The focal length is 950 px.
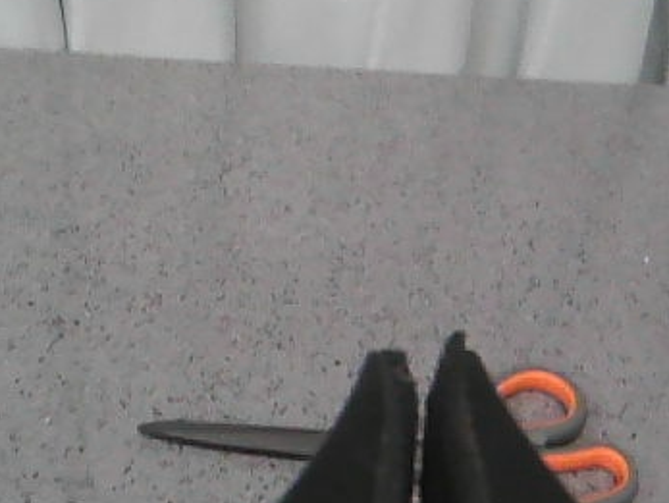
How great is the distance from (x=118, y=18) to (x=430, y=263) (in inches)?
10.59

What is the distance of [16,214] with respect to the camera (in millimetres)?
499

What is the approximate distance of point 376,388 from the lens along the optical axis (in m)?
0.102

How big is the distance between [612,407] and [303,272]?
0.532 ft

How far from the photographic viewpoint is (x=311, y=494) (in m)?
0.084

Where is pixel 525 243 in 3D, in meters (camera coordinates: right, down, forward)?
(0.105, -0.004, 0.518)

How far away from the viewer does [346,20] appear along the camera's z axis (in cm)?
63.9

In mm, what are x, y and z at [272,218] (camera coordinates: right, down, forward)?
(-33, -18, 514)

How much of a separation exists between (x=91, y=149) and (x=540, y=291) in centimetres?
26.1

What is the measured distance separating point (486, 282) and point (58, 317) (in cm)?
20.6

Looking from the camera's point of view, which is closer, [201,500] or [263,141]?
[201,500]

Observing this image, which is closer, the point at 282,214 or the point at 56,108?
the point at 282,214

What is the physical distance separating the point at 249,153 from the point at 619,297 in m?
0.225

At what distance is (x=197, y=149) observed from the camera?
557mm

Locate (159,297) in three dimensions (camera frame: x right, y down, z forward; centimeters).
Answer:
(-8.2, 2.1, 46.2)

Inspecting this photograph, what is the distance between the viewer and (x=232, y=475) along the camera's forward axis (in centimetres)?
39.2

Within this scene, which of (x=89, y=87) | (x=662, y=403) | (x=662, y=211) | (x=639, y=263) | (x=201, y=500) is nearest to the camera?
(x=201, y=500)

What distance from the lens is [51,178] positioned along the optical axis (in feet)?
1.719

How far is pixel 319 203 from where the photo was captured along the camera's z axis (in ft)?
1.732

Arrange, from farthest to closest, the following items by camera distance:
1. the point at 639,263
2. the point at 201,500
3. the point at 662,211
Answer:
1. the point at 662,211
2. the point at 639,263
3. the point at 201,500

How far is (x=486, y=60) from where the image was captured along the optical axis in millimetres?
670

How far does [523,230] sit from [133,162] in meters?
0.221

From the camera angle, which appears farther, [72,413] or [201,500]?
[72,413]
